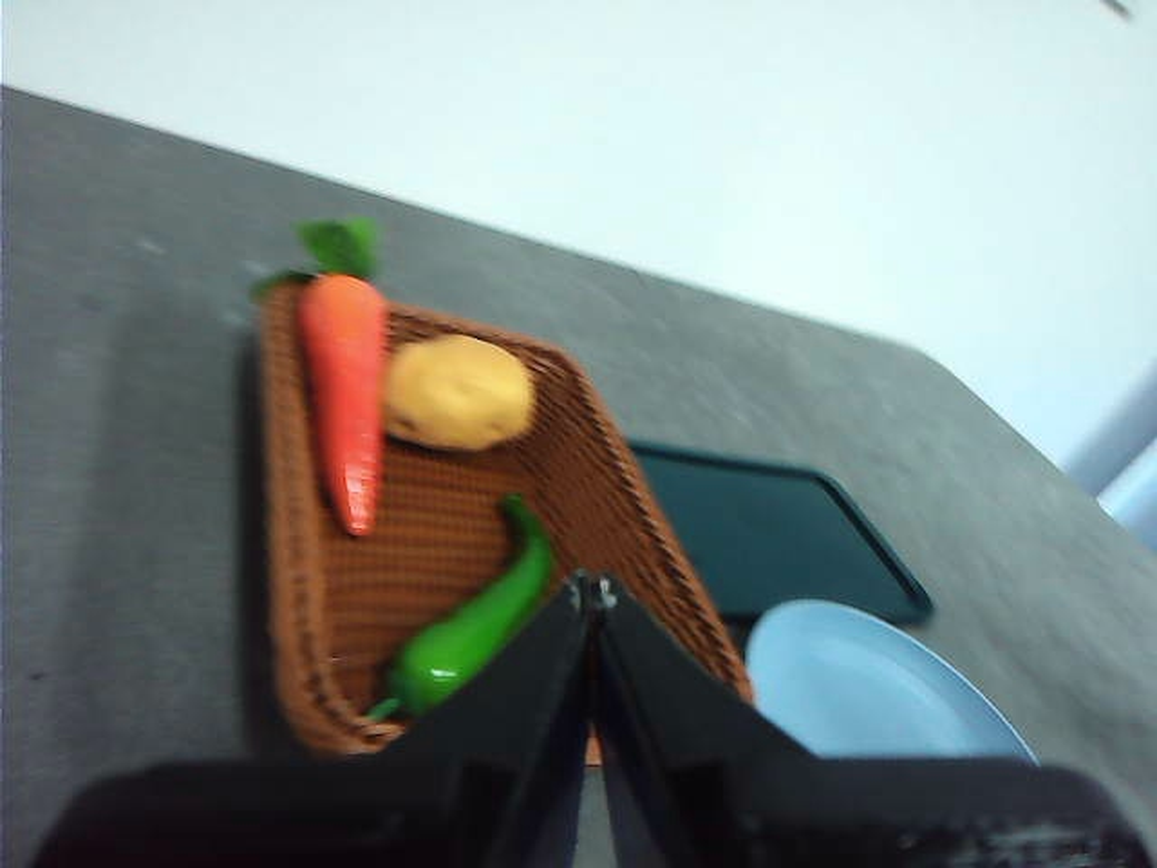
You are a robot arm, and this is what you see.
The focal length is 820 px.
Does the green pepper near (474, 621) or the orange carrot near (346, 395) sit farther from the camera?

the orange carrot

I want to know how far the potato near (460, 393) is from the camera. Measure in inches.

17.2in

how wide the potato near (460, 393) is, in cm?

8.4cm

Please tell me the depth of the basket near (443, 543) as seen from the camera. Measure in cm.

41.6cm

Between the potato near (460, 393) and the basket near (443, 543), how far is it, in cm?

8.0cm

